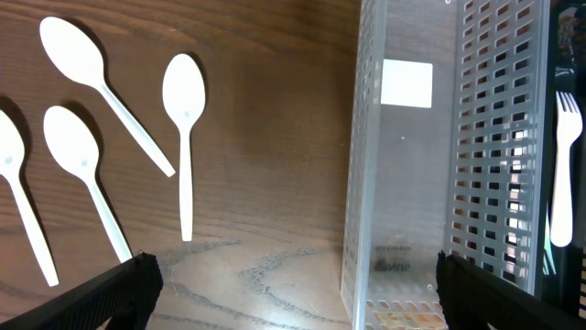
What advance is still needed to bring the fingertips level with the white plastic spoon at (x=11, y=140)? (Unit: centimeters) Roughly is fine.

17

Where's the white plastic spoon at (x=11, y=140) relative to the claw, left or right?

left

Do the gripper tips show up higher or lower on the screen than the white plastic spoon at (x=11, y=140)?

lower

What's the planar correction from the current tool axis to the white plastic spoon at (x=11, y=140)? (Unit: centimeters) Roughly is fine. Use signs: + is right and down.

[-25, 2]

